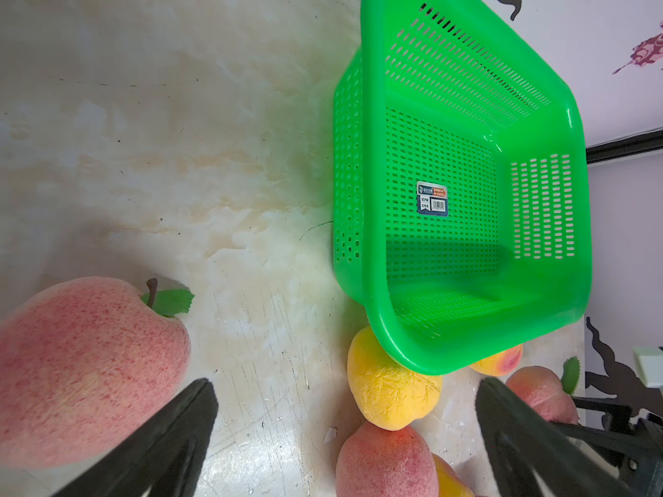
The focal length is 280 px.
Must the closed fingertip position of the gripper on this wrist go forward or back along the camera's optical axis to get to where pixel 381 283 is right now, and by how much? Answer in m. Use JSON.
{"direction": "forward", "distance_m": 0.055}

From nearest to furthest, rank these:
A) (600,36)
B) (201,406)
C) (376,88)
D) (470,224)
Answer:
(201,406)
(376,88)
(470,224)
(600,36)

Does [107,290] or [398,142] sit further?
[398,142]

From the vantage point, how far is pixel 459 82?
0.281m

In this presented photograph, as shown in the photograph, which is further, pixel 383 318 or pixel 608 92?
pixel 608 92

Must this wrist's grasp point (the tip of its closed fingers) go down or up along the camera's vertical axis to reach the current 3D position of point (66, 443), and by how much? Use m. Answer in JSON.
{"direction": "down", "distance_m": 0.019}

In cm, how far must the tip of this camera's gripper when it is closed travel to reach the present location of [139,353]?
8.7

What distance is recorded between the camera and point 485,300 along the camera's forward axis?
29.4cm

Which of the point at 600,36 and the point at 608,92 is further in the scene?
the point at 608,92

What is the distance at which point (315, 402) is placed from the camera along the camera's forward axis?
23.5 cm

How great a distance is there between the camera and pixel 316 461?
235mm

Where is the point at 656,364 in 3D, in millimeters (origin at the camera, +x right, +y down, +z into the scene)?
(308, 103, 252)

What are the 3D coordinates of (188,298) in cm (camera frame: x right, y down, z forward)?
(-9.2, 3.0, 18.5)

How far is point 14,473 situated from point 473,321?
0.292m

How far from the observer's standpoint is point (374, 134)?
0.494ft

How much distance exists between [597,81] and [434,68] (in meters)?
0.441

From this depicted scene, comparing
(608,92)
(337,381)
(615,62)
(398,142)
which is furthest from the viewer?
(608,92)

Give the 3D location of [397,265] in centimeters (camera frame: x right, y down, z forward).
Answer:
(6.8, 1.6, 28.4)

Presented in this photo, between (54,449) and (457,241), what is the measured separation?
13.97 inches

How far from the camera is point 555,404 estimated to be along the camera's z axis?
297 millimetres

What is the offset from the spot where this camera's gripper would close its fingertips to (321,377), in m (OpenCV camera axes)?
(-0.012, 0.054, 0.142)

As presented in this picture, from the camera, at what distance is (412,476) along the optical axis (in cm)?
20.2

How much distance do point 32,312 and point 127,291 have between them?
30 millimetres

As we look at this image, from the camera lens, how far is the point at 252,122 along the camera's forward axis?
21.1cm

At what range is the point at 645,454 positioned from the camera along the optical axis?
0.235m

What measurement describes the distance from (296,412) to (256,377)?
1.83 inches

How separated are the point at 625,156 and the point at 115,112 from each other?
0.959m
